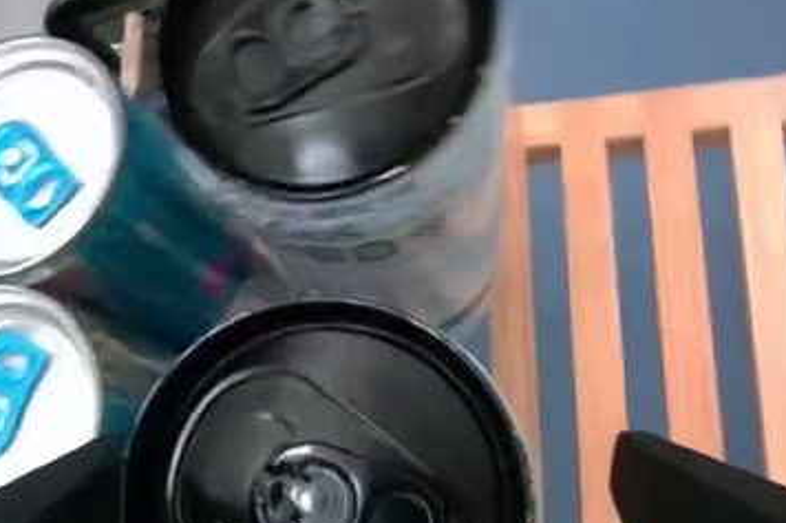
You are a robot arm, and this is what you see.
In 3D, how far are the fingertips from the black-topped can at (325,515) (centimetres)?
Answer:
I'd put it at 1.7 cm.
